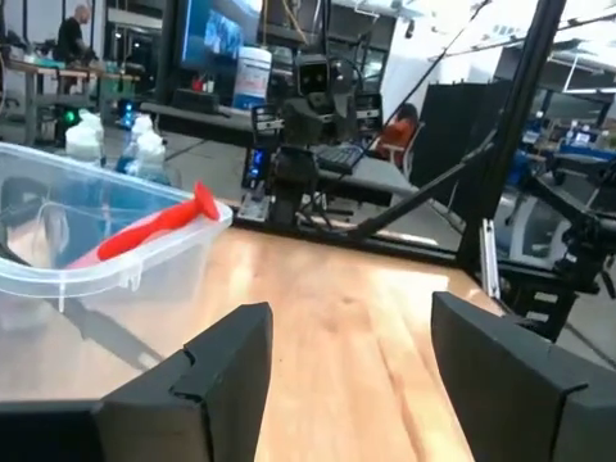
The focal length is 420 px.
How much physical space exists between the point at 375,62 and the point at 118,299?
5242 millimetres

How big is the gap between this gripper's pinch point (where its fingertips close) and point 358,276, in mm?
554

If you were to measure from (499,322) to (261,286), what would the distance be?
0.482 m

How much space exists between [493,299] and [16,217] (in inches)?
26.24

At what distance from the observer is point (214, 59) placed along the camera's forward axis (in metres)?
1.291

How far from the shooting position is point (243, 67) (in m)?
1.392

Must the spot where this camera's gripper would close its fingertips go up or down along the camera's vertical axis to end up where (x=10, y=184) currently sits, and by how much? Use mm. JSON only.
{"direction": "up", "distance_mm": 63}

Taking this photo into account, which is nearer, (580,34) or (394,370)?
(394,370)

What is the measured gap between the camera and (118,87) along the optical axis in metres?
5.238

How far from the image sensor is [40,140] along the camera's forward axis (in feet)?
14.636

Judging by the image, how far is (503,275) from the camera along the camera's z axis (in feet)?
2.648

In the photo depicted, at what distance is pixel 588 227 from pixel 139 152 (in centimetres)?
80.9

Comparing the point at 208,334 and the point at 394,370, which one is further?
the point at 394,370

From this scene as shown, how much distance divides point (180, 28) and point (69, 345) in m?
1.073

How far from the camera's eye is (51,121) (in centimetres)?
460.9

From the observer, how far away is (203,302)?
1.578ft

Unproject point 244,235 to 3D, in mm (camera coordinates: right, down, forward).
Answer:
(-111, 8, 724)

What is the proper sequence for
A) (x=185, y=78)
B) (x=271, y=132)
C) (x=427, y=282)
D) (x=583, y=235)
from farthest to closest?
(x=185, y=78), (x=583, y=235), (x=427, y=282), (x=271, y=132)

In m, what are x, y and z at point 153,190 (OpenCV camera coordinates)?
(-0.130, -0.034, 0.348)

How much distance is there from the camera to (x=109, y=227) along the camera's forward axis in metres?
0.373

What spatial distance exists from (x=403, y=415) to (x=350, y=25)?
521.7cm

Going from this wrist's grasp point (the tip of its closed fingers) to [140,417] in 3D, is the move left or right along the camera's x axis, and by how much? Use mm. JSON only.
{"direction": "left", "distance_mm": 28}

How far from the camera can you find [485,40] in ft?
15.480

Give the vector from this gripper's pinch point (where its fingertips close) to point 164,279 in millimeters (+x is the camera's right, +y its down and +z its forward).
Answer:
(-104, 11, 161)

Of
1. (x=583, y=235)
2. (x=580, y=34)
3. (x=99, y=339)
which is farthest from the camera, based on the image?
(x=580, y=34)

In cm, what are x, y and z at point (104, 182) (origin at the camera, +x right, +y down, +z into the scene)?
(-17.6, -4.2, 35.8)
